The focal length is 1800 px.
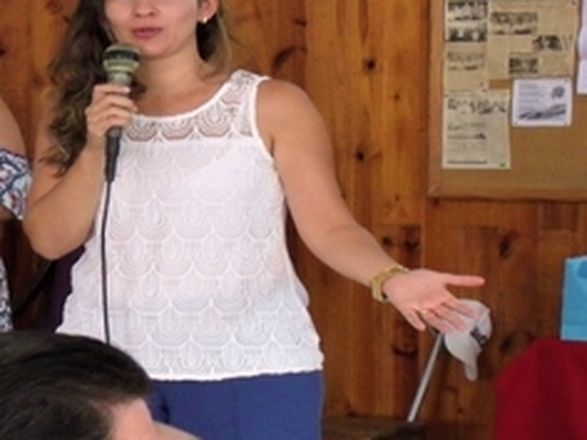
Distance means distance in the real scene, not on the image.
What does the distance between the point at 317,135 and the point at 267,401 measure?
43 centimetres

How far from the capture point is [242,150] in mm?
2843

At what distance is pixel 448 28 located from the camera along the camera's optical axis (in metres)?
4.88

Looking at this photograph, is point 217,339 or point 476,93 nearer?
point 217,339

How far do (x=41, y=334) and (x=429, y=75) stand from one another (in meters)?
3.47

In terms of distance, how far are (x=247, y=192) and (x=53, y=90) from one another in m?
0.41

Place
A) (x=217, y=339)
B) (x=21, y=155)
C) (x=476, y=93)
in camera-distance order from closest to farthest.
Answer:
1. (x=217, y=339)
2. (x=21, y=155)
3. (x=476, y=93)

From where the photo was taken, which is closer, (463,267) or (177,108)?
(177,108)

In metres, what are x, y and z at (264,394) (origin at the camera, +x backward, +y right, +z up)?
(-2.77, -0.04, -0.27)

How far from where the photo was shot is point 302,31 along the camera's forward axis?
4993 mm

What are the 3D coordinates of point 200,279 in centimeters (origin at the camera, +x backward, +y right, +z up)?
(-280, -14, -9)

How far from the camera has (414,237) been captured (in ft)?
16.2

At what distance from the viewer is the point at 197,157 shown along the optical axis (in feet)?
9.34

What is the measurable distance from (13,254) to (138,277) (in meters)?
2.41

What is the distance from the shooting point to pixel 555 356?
4.31 meters

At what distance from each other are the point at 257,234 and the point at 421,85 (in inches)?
84.5

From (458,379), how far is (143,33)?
2.35 meters

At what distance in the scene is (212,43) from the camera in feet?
9.77

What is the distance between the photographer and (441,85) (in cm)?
489

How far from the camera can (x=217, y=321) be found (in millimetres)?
2778

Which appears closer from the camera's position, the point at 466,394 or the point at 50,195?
the point at 50,195

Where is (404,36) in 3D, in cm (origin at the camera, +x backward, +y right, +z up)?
(-493, 29, 50)

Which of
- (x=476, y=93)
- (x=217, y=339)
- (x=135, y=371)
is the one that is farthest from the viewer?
(x=476, y=93)
